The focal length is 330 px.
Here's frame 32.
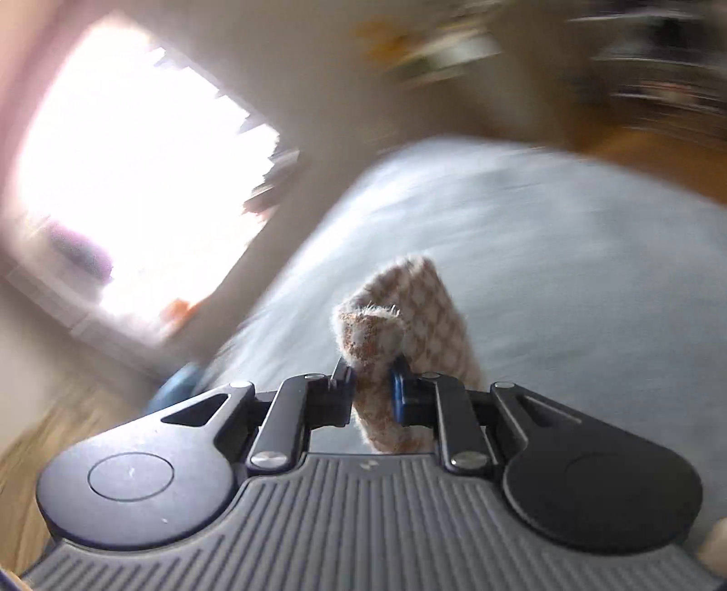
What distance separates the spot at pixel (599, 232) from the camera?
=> Roughly 32.1 cm.
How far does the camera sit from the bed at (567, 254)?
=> The depth is 34.6 cm.
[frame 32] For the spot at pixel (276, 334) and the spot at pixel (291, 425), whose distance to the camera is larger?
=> The farther one is the spot at pixel (276, 334).
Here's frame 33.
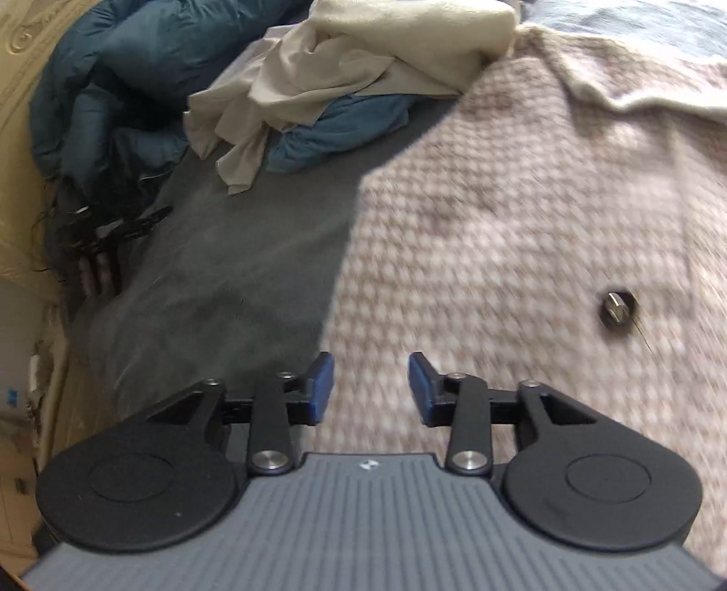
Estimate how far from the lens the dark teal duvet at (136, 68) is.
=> 44.0 cm, roughly.
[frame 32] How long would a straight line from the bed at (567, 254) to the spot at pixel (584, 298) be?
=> Around 6.8 cm.
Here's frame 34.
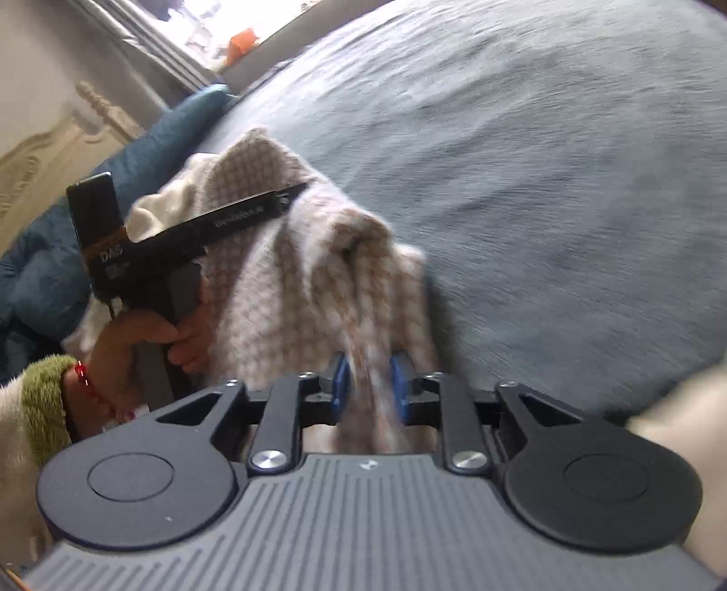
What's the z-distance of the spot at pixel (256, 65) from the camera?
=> The camera is 160.5 cm from the spot at pixel (256, 65).
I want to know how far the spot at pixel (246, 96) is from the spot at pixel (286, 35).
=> Roughly 73.0 cm in a straight line.
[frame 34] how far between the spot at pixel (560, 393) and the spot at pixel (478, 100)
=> ~28.8 cm
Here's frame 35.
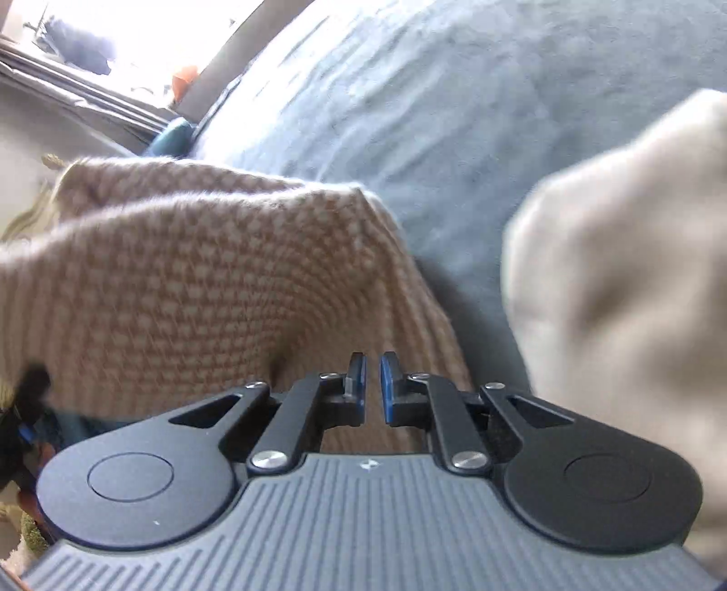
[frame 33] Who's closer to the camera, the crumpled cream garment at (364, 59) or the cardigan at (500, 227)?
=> The cardigan is nearer.
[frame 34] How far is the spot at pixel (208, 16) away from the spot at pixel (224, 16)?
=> Approximately 12.6 cm.
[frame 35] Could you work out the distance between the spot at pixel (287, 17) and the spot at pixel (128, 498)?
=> The distance is about 203.5 cm.
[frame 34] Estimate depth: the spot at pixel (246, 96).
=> That's 111.2 cm.
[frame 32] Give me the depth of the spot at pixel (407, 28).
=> Looks like 146.8 cm.
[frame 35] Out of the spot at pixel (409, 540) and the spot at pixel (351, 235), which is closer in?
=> the spot at pixel (409, 540)
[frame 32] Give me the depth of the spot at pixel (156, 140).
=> Depth: 199.7 cm.
